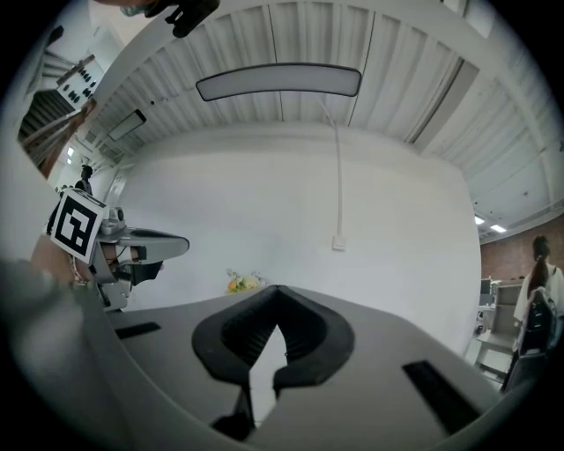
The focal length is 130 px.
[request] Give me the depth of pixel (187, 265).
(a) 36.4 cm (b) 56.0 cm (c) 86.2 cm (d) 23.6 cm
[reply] (c)
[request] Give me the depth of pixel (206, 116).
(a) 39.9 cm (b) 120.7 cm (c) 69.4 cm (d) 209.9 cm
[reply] (b)
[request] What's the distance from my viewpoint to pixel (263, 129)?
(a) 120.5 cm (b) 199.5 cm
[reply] (a)
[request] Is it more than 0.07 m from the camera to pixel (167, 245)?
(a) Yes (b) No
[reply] (a)
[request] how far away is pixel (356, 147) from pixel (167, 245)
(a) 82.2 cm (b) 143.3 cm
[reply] (b)
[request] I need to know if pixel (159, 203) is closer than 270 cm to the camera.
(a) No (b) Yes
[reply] (b)
